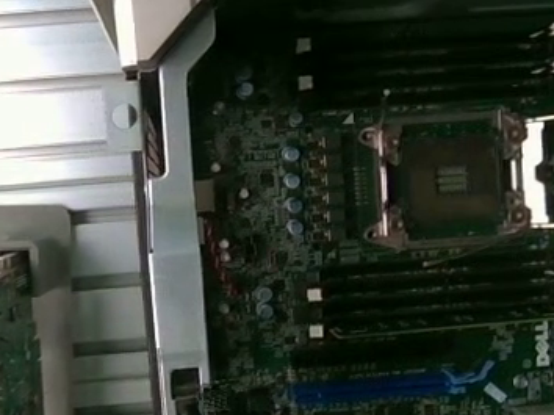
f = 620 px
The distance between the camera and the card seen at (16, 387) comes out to 11.6 inches.
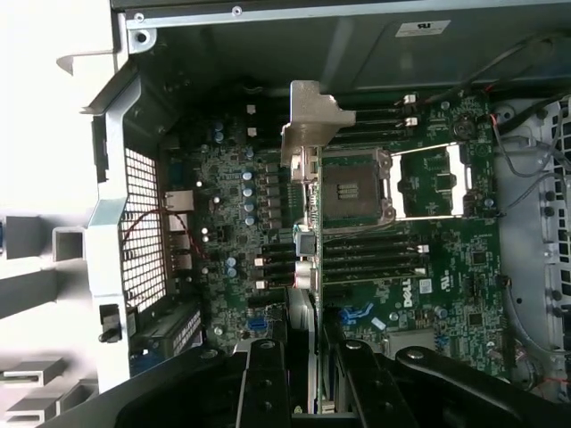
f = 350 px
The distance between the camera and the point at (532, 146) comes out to 13.6 inches.
